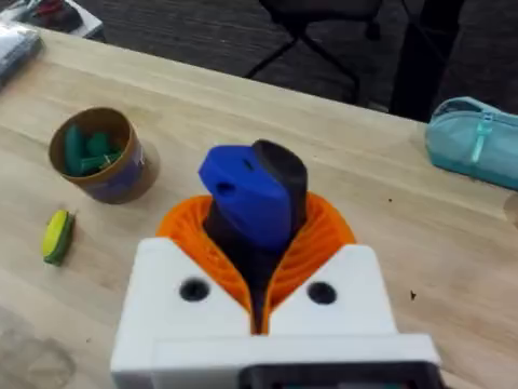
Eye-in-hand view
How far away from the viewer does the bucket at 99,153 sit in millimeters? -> 678
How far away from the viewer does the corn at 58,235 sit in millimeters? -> 636
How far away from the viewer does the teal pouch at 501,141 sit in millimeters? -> 544
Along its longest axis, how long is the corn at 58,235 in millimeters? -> 91
